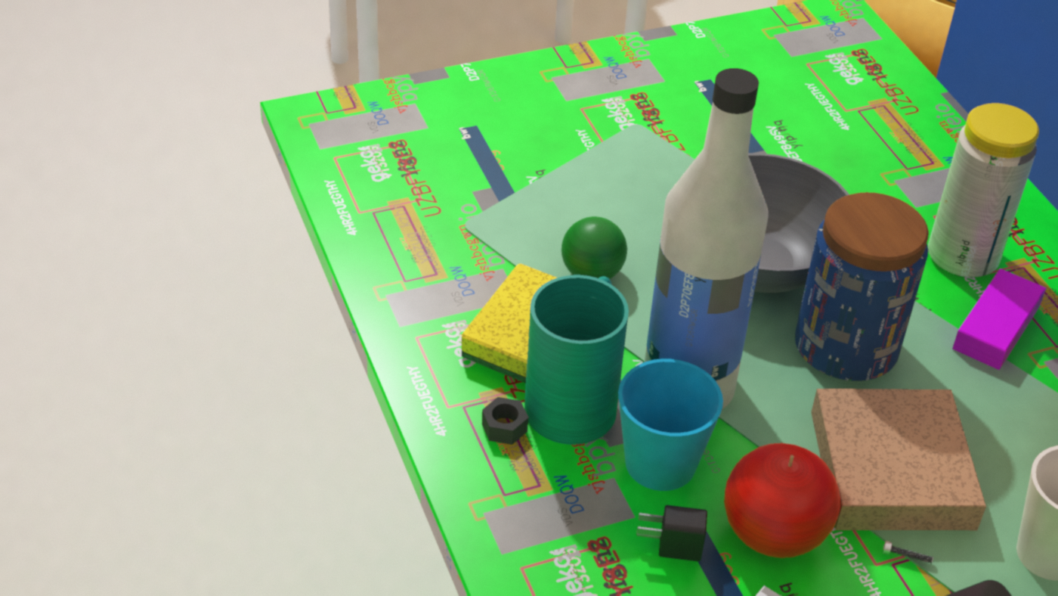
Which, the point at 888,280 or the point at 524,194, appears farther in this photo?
the point at 524,194

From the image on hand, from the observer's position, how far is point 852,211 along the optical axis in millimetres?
1266

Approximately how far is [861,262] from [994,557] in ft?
0.79

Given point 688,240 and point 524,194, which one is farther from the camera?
point 524,194

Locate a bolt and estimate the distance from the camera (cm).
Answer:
(906, 553), 119.1 cm

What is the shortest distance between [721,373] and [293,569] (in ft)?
2.76

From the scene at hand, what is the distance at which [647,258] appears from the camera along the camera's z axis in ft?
4.66

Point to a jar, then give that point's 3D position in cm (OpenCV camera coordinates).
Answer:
(861, 286), at (25.6, -0.9, 124.6)

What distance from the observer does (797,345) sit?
4.392ft

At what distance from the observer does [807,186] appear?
1435 millimetres

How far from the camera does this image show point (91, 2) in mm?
2768

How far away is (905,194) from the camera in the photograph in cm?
150.4

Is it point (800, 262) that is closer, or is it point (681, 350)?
point (681, 350)

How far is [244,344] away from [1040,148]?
106.6cm

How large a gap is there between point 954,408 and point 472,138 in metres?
0.53

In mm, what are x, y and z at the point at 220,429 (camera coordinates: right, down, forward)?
(-398, 170, 2084)

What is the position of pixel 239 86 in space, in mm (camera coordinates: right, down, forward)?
(-469, -342, 2614)

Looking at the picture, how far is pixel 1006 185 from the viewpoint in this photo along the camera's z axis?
134.5 centimetres

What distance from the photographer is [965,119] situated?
5.223ft
